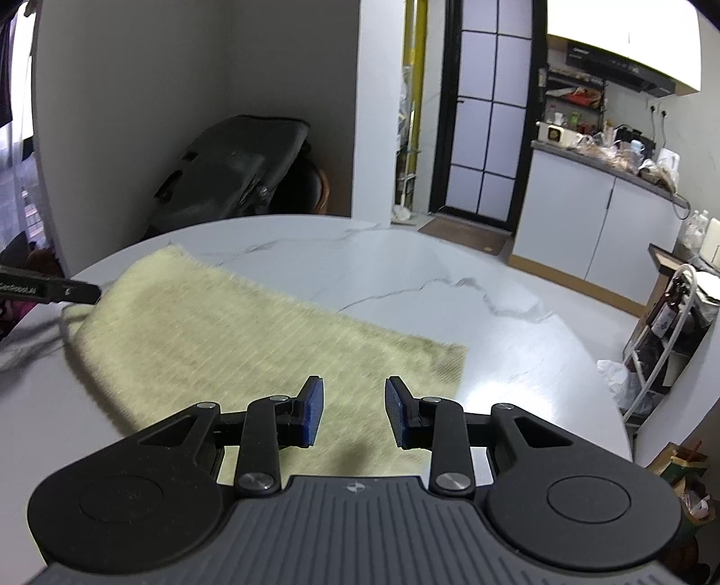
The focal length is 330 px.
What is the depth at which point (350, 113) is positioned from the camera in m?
0.708

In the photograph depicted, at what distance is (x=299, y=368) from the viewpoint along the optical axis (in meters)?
0.215

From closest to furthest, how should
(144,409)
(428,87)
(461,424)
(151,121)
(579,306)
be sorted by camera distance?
(461,424)
(144,409)
(151,121)
(579,306)
(428,87)

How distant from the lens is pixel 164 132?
2.396 feet

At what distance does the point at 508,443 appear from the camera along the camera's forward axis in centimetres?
6.8

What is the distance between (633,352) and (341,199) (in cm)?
122.7

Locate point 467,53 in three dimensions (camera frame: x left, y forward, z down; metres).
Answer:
(-0.774, 1.748, -1.759)

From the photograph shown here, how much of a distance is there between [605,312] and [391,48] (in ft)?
5.725

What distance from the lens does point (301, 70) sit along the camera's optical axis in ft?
2.293

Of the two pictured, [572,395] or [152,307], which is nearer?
[572,395]

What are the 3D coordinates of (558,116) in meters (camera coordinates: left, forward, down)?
(-1.230, 1.521, -1.152)

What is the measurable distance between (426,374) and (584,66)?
2.249m

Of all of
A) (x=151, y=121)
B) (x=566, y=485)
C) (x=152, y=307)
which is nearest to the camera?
(x=566, y=485)

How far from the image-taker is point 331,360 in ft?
0.732

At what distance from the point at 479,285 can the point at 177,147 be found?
909mm

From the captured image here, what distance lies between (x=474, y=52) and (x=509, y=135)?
655 millimetres

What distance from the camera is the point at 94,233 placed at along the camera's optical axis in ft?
2.192

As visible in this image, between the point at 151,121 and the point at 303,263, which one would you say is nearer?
the point at 303,263

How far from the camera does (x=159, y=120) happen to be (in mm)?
699

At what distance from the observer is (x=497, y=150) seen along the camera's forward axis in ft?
6.655

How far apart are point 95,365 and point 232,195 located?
0.573 metres

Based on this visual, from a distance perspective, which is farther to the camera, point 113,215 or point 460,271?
point 113,215

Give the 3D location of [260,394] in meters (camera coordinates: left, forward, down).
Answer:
(0.058, 0.193, 0.054)
